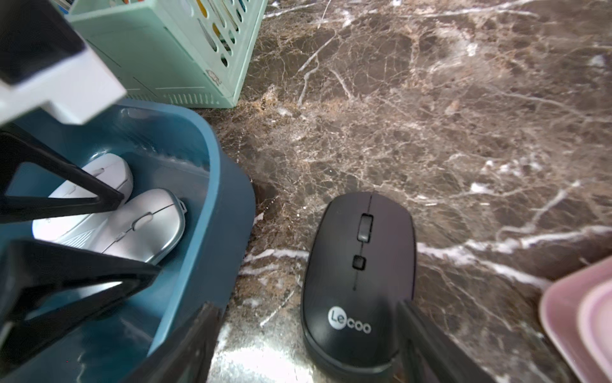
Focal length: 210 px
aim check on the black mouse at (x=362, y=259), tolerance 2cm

No

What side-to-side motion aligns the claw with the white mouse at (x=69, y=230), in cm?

Left: 19.2cm

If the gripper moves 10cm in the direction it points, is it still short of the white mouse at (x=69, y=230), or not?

No

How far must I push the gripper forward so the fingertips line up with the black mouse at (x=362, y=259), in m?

0.025m

